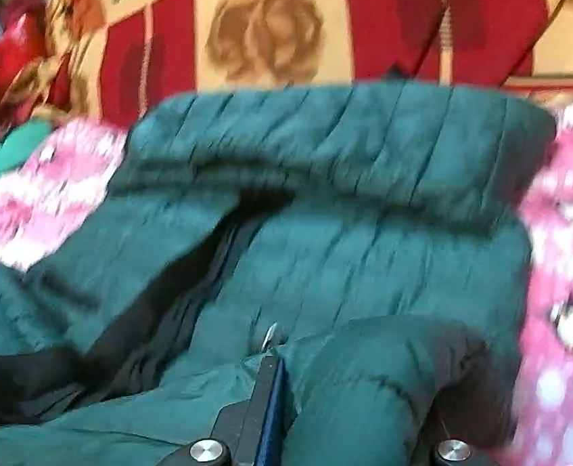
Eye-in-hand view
Prompt: I want the depth gap: how far behind pixel (230, 420) is pixel (507, 267)?
Response: 14.4 cm.

Prompt: From the viewpoint of this shot, is pixel (379, 5) under 24 cm away? (Y/N)
Response: N.

Prompt: How far from the camera would you say pixel (136, 315) is?
Response: 28.6 cm.

